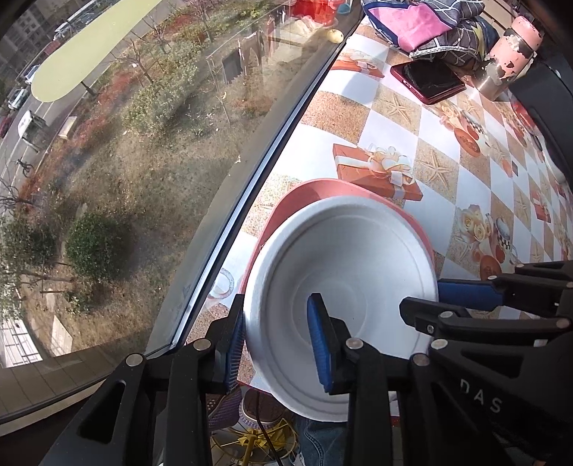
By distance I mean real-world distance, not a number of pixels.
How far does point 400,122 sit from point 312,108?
10.8cm

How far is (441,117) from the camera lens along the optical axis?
0.239 metres

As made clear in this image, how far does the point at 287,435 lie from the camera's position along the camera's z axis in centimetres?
53.5

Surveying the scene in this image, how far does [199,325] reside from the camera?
18.1 centimetres

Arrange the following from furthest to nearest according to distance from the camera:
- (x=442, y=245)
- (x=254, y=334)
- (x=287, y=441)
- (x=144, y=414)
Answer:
1. (x=287, y=441)
2. (x=442, y=245)
3. (x=254, y=334)
4. (x=144, y=414)

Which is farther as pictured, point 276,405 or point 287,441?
point 287,441

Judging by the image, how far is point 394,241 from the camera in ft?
0.431

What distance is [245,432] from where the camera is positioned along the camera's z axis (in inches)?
21.40

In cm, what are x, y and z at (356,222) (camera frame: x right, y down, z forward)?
(4.0, -0.6, 12.8)

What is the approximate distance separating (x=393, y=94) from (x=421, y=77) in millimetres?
85

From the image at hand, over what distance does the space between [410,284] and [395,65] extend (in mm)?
319

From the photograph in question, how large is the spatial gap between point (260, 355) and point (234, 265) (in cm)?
10.5

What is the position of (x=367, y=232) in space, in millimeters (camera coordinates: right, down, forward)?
(48, -1, 131)

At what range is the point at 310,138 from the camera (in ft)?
0.737

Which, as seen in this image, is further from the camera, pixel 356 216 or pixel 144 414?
pixel 356 216

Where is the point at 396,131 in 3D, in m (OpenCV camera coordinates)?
(0.129, -0.119, 0.230)

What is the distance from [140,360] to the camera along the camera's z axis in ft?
0.208

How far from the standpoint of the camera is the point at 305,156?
0.724 ft

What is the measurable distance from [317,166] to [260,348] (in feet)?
0.569

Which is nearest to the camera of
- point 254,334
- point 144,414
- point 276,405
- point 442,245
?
point 144,414

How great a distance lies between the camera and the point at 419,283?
0.418 ft

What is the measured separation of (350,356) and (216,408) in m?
0.542

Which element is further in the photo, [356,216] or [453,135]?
[453,135]
